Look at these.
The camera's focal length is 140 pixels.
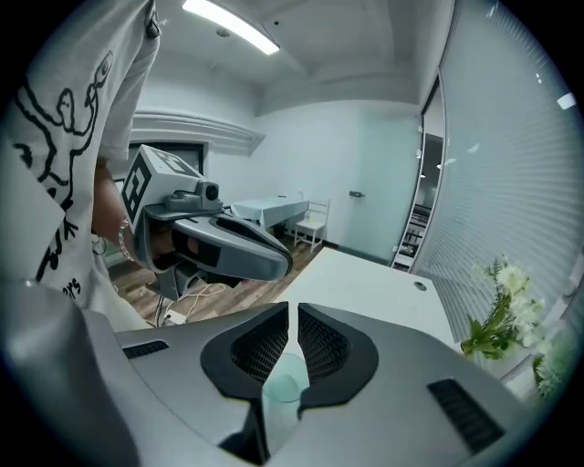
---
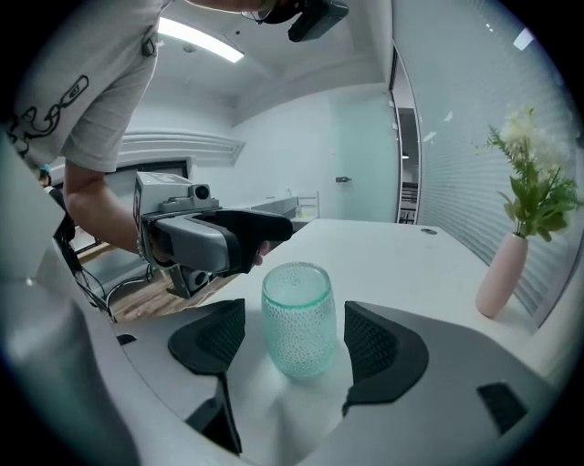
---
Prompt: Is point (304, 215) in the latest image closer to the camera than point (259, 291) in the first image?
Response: No

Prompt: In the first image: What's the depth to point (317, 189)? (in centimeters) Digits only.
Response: 222

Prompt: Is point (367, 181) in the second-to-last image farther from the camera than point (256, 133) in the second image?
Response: No

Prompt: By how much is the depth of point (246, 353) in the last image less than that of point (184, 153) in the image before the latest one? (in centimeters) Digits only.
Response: 178

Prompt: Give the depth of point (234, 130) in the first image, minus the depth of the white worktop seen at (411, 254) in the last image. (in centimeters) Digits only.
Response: 175

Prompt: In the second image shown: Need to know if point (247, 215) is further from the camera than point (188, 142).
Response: No

